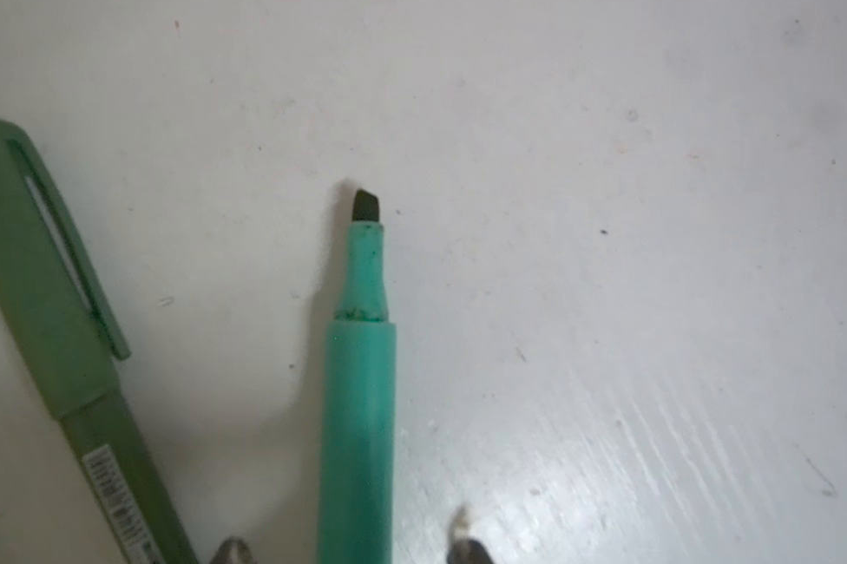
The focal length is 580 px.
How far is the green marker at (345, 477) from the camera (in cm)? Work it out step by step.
True span ~ 1.4 cm
Endpoints: (320, 477), (393, 478)
Span in pixels = sqrt((393 - 320)**2 + (478 - 477)**2) = 73 px
Distance = focal length * true span / span in pixels = 580 * 1.4 / 73 = 11.1 cm
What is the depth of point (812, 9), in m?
0.160
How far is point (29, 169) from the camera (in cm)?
11.3
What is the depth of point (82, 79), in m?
0.122
